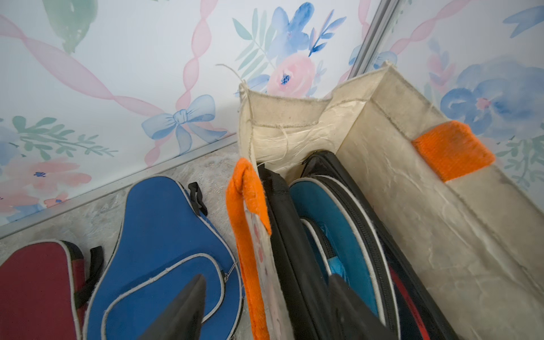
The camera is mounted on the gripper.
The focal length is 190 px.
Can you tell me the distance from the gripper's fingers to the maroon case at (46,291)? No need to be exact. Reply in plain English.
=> The gap from the gripper tips to the maroon case at (46,291) is around 35 cm.
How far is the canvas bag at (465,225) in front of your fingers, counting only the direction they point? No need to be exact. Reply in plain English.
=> The gripper's remaining advance to be level with the canvas bag at (465,225) is 5 cm.
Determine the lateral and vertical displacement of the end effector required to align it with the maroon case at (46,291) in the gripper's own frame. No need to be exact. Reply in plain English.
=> The alignment correction needed for the maroon case at (46,291) in the gripper's frame is 30 cm to the left and 16 cm down.
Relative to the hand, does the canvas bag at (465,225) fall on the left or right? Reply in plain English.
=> To grasp the canvas bag at (465,225), the jaws have to slide right.
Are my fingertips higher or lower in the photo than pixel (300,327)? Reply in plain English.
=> The fingertips are higher in the photo.
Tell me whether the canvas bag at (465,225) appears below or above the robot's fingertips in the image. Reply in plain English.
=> In the image, the canvas bag at (465,225) is above the robot's fingertips.
